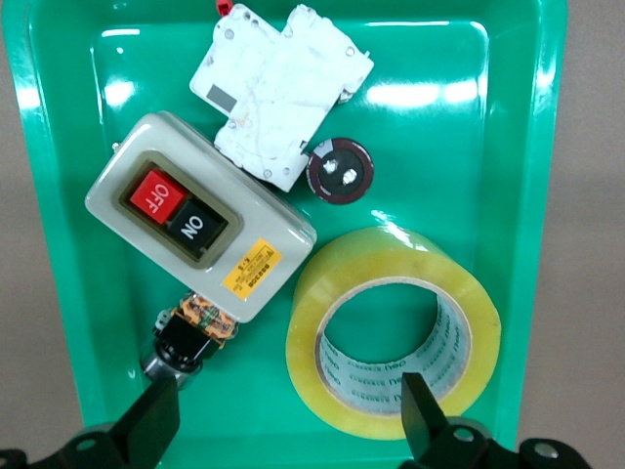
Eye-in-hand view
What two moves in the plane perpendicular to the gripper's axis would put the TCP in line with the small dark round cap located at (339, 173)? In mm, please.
Move the gripper 21 mm right and 91 mm up.

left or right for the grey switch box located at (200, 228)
Left, judging by the image.

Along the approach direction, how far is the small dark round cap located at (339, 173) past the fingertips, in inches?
I'd say 0.6 in.

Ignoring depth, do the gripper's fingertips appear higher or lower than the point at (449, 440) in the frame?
In the frame, the gripper's fingertips appear higher than the point at (449, 440).

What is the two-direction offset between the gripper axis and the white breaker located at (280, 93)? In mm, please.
Aligning the claw with the white breaker located at (280, 93) in the end effector's frame takes 6 mm left and 128 mm up.

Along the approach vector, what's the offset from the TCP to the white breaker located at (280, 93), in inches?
Roughly 0.9 in ahead of the tips.

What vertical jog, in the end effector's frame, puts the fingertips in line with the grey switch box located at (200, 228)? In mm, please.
The up/down move of the end effector in its own frame that lines it up with the grey switch box located at (200, 228) is 66 mm up.

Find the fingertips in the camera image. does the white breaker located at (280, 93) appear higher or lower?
In the camera image, the white breaker located at (280, 93) appears higher than the fingertips.

